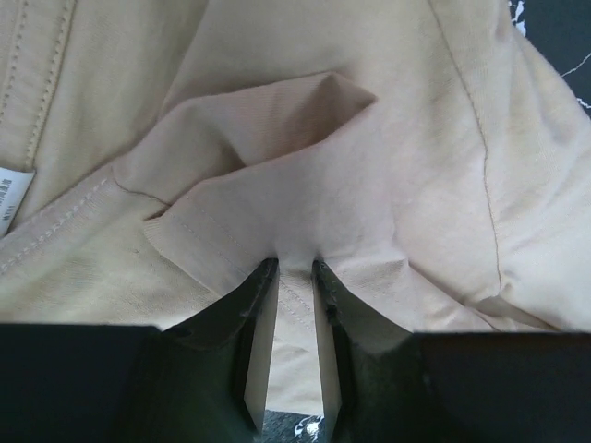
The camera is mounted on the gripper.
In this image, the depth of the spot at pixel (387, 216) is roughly 5.7 inches.
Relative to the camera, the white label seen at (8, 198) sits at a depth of 4.1 inches.
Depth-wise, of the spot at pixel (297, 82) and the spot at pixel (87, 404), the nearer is the spot at pixel (87, 404).
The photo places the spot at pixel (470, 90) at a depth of 4.8 inches.
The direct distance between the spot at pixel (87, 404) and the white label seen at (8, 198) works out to 4.0 inches.
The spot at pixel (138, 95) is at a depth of 4.1 inches.
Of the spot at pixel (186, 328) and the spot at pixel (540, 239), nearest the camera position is the spot at pixel (186, 328).
